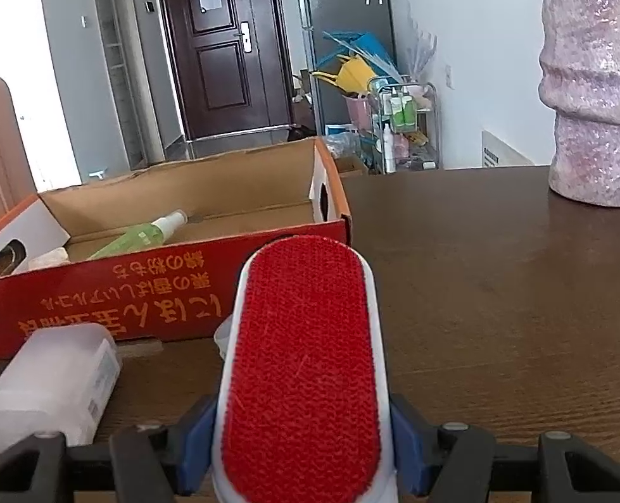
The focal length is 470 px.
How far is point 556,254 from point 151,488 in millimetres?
370

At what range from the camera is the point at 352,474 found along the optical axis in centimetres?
10.6

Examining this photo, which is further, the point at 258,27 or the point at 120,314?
the point at 258,27

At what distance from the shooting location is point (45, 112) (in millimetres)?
2442

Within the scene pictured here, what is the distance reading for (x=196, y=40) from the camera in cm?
429.7

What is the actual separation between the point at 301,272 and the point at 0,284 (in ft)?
0.764

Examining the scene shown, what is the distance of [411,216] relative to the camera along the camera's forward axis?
1.467ft

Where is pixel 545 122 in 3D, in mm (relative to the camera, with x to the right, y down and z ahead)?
(538, -307, 962)

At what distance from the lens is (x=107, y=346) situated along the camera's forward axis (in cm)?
25.8

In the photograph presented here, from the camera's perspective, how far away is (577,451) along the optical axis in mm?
74

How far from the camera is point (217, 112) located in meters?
4.633

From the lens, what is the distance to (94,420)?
0.224 m

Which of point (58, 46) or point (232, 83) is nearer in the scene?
point (58, 46)

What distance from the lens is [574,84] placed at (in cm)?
38.8

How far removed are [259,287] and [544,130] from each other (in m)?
1.024

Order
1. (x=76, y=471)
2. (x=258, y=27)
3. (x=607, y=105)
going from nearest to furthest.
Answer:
(x=76, y=471) < (x=607, y=105) < (x=258, y=27)

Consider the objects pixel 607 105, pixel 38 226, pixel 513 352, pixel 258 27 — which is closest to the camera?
pixel 513 352

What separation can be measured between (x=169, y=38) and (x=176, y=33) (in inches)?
3.27

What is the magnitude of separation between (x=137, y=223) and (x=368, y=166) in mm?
1973

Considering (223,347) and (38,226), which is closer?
(223,347)

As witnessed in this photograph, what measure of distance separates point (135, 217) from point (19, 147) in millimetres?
223

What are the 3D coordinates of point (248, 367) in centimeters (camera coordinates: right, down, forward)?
(-1.8, 3.4, 13.4)

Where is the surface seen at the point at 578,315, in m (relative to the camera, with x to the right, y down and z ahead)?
(0.179, 0.039, 0.276)
